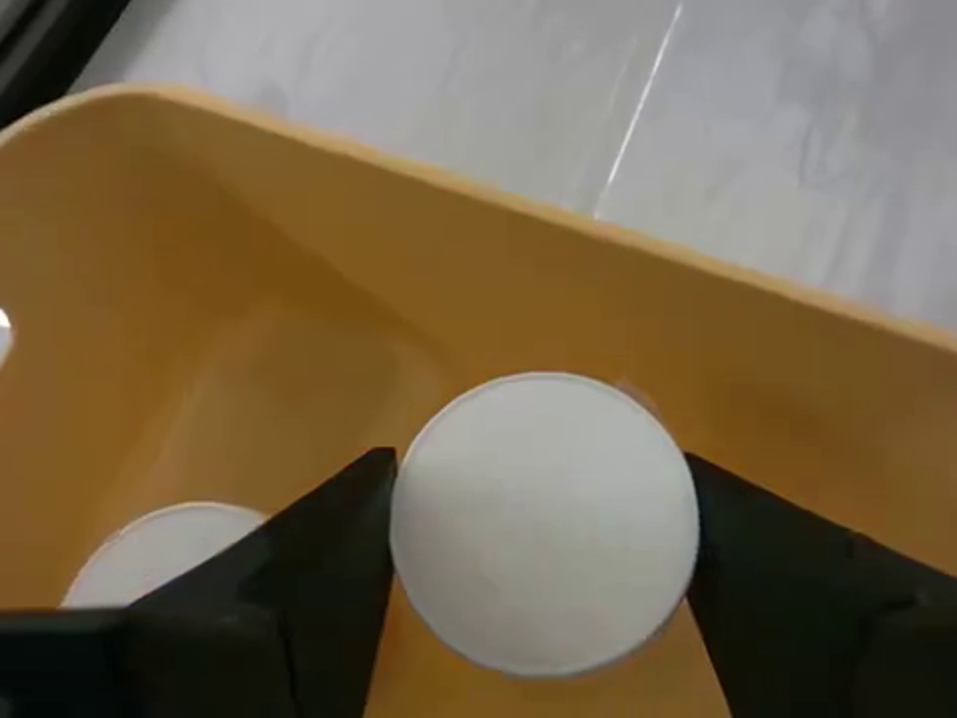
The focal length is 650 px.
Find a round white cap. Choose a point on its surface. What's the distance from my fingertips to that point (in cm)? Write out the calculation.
Where the fingertips would meet: pixel (535, 477), depth ≈ 11.0 cm
Round white cap: pixel (543, 523), depth ≈ 9.6 cm
Ahead = object depth - fingertip depth = 9.6 - 11.0 = -1.4 cm
Right of the fingertips ≈ 0.0 cm
Down from the fingertips ≈ 0.4 cm
Distance = √(ahead² + right² + down²) = √((-1.4)² + 0.0² + 0.4²) = 1.5 cm
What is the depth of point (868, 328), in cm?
9.8
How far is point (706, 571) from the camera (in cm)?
9.1
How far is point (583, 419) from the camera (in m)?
0.100
